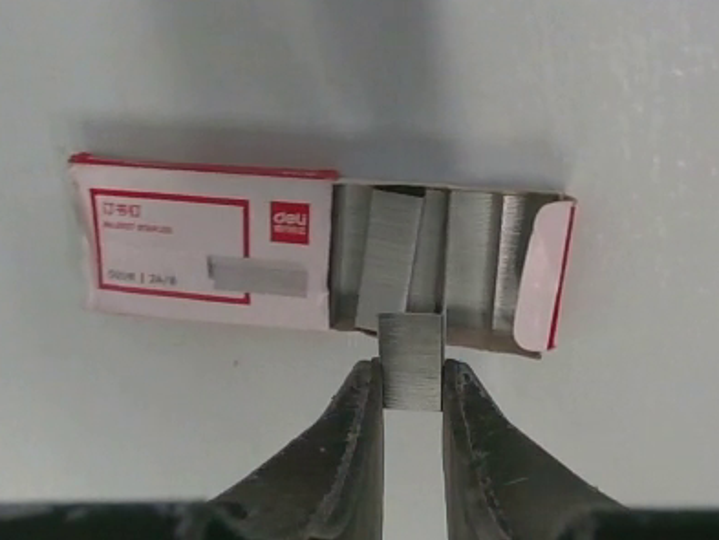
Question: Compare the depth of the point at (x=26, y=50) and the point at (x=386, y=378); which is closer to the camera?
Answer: point at (x=386, y=378)

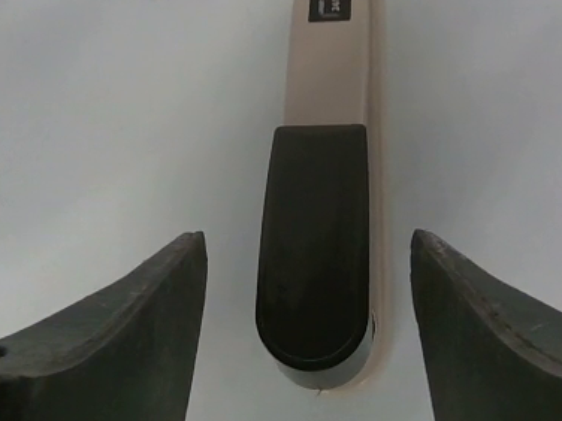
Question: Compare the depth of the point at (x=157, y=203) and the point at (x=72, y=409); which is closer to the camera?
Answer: point at (x=72, y=409)

